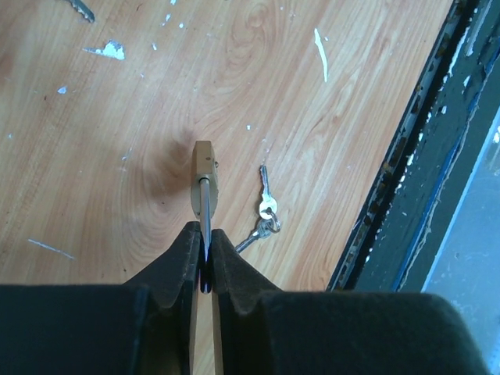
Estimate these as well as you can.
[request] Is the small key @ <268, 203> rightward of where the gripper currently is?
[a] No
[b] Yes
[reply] b
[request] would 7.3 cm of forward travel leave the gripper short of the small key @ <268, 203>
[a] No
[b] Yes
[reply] a
